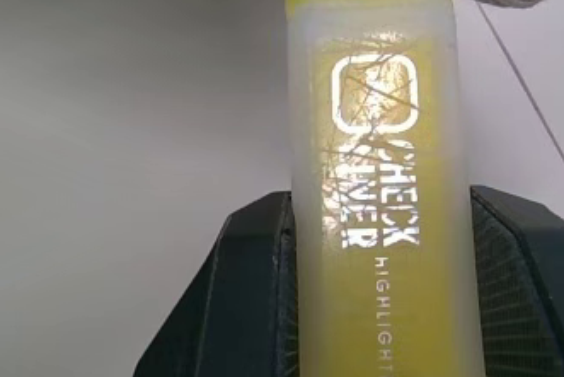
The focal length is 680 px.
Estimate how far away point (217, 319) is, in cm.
6.7
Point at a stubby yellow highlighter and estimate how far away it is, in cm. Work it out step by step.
Pixel: (374, 174)
Edges: (293, 199), (467, 193)
Size in pixels = √((467 - 293)² + (199 - 193)²) = 174 px
Physical size ≈ 2.2 cm
Depth = focal length · physical size / size in pixels = 680 · 2.2 / 174 = 8.6 cm
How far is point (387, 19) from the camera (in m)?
0.091
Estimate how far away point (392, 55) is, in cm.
9.0
